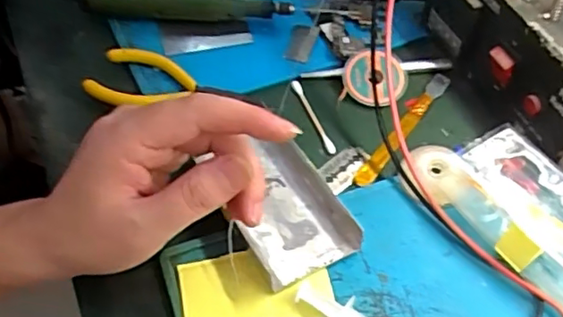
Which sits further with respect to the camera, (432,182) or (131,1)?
(131,1)

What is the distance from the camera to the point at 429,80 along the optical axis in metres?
0.438

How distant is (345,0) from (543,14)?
0.181 meters

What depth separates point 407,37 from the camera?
0.471m

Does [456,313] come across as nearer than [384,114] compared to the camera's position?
Yes

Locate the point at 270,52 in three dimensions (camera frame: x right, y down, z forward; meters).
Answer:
(-0.008, -0.081, 0.468)

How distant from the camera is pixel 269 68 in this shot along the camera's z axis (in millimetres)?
457

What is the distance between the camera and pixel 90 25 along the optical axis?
1.564ft

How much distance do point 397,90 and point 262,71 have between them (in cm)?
10.3

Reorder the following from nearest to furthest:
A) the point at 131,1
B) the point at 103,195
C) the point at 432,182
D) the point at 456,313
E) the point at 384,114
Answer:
the point at 103,195 → the point at 456,313 → the point at 432,182 → the point at 384,114 → the point at 131,1

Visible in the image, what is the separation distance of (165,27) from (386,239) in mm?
246

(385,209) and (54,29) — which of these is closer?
(385,209)

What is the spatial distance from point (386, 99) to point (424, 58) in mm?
56

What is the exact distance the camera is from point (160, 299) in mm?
331

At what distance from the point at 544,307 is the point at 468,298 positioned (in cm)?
4.2

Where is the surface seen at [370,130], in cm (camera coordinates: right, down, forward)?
(6.1, -1.9, 40.8)

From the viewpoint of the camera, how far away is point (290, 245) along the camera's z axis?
351mm

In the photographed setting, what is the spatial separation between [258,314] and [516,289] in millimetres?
147

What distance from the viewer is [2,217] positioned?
0.322m

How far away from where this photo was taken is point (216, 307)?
32.6 centimetres

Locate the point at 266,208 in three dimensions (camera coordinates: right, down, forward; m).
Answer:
(-0.009, 0.031, 0.368)

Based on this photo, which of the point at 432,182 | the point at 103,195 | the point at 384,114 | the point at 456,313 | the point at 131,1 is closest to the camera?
the point at 103,195

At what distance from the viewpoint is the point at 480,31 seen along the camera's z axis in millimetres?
402
